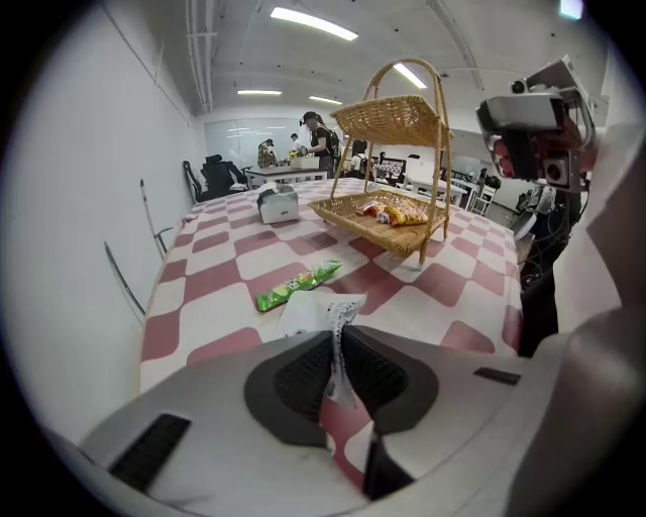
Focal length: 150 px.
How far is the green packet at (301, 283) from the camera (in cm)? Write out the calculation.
Actual span ≈ 11.0 cm
Edges: (257, 306), (341, 263)
Span in pixels = √((341 - 257)² + (306 - 263)²) = 94 px
Depth = focal length × actual span / span in pixels = 150 × 11.0 / 94 = 17.6 cm
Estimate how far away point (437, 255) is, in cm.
25.0
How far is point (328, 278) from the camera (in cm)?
20.1
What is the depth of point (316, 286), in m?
0.187
